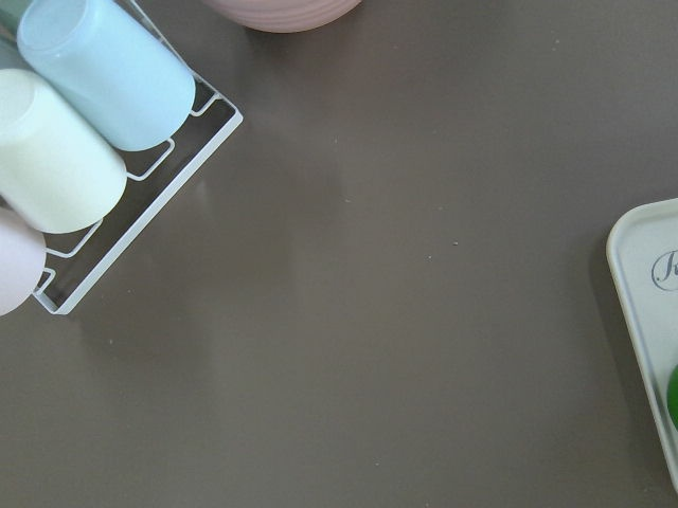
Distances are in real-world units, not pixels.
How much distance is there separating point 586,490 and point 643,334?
11.5cm

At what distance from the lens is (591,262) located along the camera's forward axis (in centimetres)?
36.1

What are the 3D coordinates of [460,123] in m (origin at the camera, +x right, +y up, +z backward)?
(0.096, 0.106, -0.392)

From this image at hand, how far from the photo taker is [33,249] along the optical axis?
320 millimetres

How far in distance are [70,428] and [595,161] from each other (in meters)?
0.460

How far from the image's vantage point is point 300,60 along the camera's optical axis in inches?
16.53

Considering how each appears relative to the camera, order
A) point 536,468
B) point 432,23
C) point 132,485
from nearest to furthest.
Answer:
point 536,468 → point 132,485 → point 432,23

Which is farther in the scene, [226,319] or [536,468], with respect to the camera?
[226,319]

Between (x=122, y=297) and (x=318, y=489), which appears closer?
(x=318, y=489)

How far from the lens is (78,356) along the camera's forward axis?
0.401m

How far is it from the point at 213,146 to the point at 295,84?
87 millimetres

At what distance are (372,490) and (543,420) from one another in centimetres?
13.2

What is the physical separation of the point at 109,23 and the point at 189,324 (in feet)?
0.721

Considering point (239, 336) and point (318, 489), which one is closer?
point (318, 489)

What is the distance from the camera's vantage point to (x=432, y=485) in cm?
35.0

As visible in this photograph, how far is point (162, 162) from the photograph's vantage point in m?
0.417

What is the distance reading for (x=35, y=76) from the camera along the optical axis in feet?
0.895

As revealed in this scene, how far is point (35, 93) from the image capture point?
0.268 meters

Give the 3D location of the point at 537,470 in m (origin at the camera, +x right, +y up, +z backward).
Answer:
(0.138, -0.149, -0.343)

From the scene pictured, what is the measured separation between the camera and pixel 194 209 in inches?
16.14

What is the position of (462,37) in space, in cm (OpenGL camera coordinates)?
(10.1, 18.0, -40.4)

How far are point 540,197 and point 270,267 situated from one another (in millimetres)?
215

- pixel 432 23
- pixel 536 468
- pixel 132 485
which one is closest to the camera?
pixel 536 468
